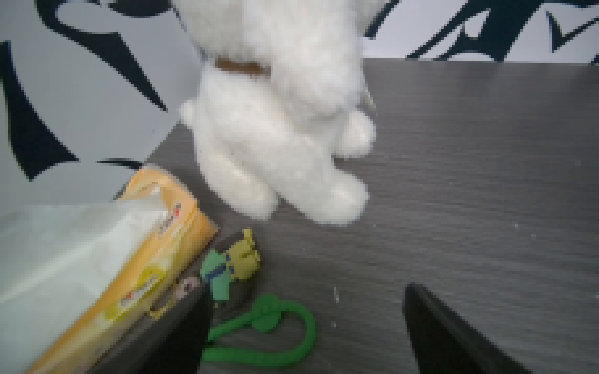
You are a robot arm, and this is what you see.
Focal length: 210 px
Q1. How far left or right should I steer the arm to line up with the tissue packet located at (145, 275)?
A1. 110 mm to the left

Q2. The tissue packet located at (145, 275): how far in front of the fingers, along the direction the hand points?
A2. Approx. 39 mm

